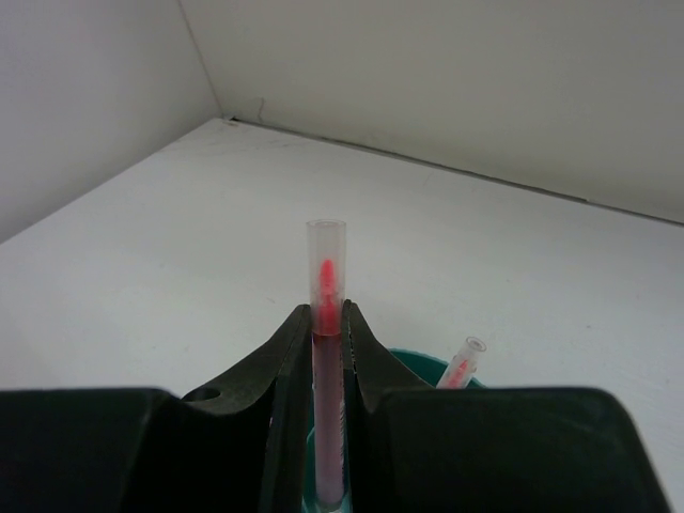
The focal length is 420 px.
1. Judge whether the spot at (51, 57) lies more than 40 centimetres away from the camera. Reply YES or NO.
YES
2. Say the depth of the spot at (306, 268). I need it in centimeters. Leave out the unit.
43.3
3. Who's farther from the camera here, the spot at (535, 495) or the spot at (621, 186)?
spot at (621, 186)
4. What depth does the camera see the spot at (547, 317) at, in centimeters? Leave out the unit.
34.9
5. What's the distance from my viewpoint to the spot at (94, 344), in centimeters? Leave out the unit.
39.6
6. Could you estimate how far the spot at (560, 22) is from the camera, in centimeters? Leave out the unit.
38.1
